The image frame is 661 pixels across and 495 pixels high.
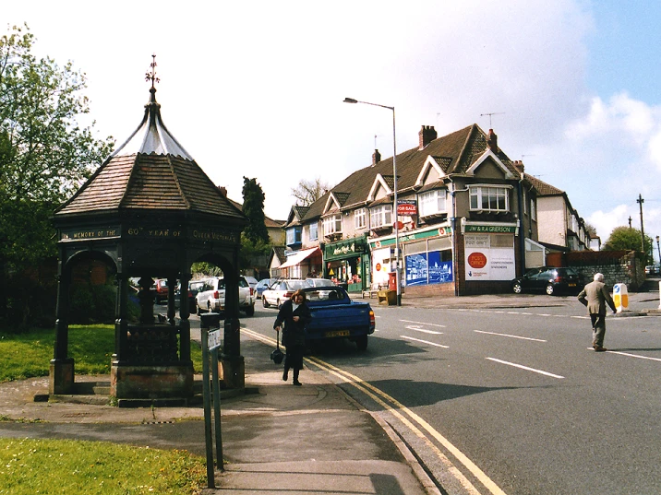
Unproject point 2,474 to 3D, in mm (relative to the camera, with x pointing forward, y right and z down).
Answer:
(5047, -2813, 1946)

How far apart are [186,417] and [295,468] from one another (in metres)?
3.45

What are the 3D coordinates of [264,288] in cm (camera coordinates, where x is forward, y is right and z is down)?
(3829, -427, 268)

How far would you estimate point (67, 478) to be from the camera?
5113 mm

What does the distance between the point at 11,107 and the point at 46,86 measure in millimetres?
1189

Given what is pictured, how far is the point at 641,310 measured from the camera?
82.2ft

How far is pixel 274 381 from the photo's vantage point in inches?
475

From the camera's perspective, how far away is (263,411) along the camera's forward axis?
913 cm

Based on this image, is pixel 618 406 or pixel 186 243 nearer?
pixel 618 406

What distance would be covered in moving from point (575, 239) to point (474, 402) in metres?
74.0

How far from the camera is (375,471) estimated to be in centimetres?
568

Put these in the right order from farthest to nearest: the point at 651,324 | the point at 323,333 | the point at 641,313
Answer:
the point at 641,313, the point at 651,324, the point at 323,333

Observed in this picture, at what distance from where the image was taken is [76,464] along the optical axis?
18.2ft

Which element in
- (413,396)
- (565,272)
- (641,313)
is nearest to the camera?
(413,396)

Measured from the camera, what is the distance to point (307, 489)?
16.8 feet

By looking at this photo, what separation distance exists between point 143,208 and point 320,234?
169 feet

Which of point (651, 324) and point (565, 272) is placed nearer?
point (651, 324)

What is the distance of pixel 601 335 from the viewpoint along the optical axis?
43.6 ft

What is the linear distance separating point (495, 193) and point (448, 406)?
3428 cm

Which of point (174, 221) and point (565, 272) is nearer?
point (174, 221)

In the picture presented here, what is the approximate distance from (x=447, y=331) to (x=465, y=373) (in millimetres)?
7324

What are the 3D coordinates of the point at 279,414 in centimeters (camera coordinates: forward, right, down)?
(886, -77, 250)

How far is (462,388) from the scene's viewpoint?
10.0 m
